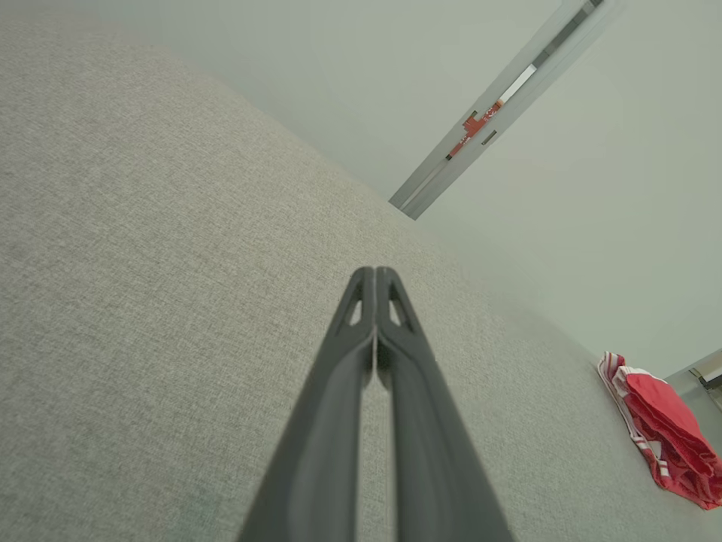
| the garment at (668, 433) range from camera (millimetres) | 458 |
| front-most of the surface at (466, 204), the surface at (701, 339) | surface at (466, 204) |
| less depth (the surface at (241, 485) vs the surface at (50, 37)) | surface at (241, 485) |
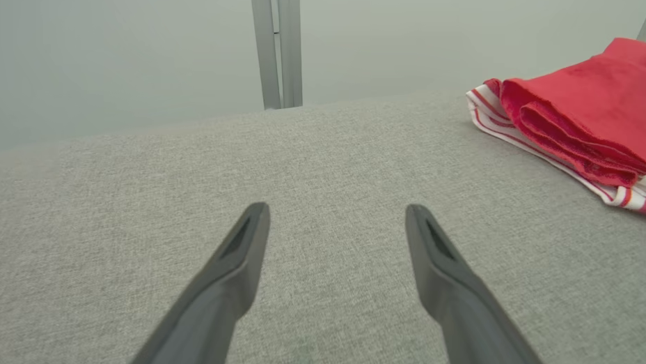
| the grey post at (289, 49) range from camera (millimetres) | 628 |
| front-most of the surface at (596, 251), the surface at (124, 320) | surface at (124, 320) |
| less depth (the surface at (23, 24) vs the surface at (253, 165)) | surface at (253, 165) |
